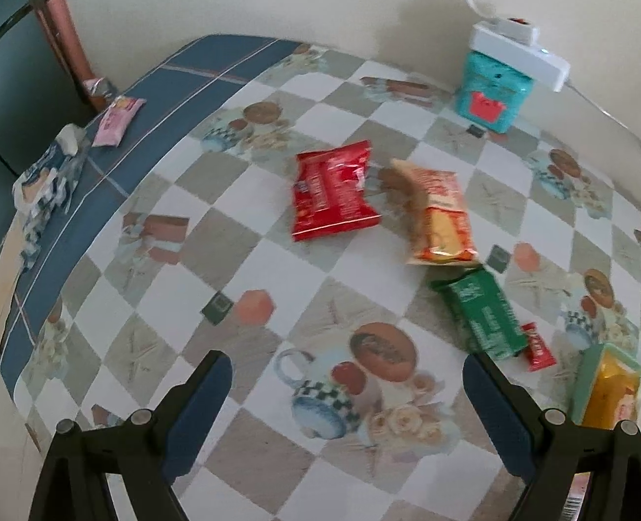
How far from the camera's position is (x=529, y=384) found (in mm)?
187

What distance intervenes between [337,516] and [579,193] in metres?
0.424

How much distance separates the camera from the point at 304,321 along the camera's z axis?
0.226m

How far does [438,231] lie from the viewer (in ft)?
0.703

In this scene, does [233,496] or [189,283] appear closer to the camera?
[233,496]

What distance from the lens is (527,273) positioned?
228 millimetres

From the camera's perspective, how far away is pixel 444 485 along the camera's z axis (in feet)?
0.536

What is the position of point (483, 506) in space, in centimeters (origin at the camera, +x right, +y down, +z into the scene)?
(12.2, 19.1, 14.9)

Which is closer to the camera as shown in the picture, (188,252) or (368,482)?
(368,482)

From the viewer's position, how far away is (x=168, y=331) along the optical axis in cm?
22.8

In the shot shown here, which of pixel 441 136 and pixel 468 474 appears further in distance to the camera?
pixel 441 136

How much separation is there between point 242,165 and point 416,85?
0.258 m

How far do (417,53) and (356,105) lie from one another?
0.140 metres

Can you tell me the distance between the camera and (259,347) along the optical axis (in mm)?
219

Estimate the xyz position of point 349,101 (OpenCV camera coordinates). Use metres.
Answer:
(0.033, -0.196, 0.336)

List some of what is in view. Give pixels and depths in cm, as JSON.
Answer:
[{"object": "dark green packet", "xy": [487, 316], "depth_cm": 19.2}, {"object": "white power strip", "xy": [519, 53], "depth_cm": 21.0}, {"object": "teal box", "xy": [492, 92], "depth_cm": 26.1}, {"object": "small red sweet", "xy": [536, 346], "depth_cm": 18.4}, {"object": "orange-and-cream packet", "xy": [438, 218], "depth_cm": 21.7}, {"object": "glossy red packet", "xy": [332, 191], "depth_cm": 23.0}]

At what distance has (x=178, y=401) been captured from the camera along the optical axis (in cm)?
7.6

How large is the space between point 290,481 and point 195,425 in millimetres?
147
